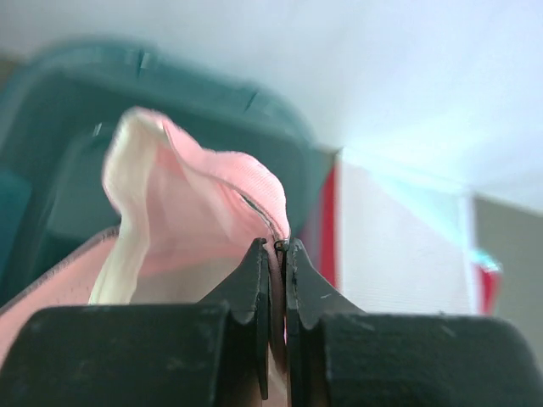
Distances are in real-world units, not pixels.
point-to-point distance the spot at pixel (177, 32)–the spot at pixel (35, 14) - 4.4 in.
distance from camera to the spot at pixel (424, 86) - 11.9 in.
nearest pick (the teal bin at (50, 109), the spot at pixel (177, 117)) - The teal bin at (50, 109).
